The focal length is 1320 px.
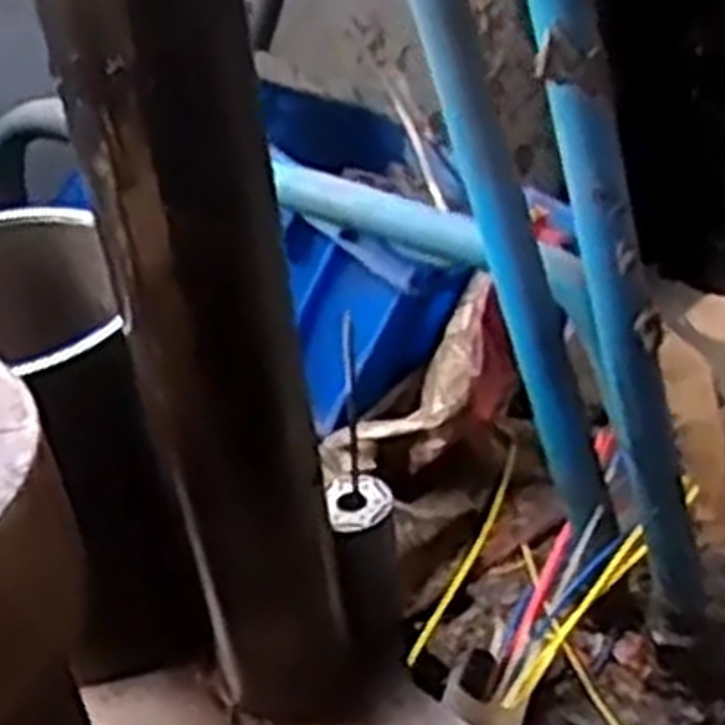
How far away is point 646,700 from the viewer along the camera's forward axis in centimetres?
69.4

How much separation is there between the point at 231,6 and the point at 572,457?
1.061 feet

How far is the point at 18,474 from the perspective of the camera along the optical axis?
42.6 centimetres

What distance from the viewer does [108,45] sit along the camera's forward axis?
0.422 meters

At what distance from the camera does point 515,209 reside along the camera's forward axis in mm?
614

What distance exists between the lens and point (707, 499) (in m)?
1.210

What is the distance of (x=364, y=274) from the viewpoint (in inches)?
32.68

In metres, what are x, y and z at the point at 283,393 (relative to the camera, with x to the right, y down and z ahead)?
(-0.030, 0.013, 0.521)

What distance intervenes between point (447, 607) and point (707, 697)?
0.168 metres

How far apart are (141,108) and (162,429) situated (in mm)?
145

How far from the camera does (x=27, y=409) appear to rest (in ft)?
1.485

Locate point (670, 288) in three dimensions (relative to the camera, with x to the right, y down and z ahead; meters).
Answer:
(0.375, -0.089, 1.602)

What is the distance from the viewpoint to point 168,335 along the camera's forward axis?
479 millimetres

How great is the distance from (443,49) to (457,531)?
0.337 meters

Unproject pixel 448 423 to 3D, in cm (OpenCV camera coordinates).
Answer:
(5.4, 3.9, 81.5)

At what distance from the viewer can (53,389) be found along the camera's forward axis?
590mm

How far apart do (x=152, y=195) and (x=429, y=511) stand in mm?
407

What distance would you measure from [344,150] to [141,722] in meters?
0.622
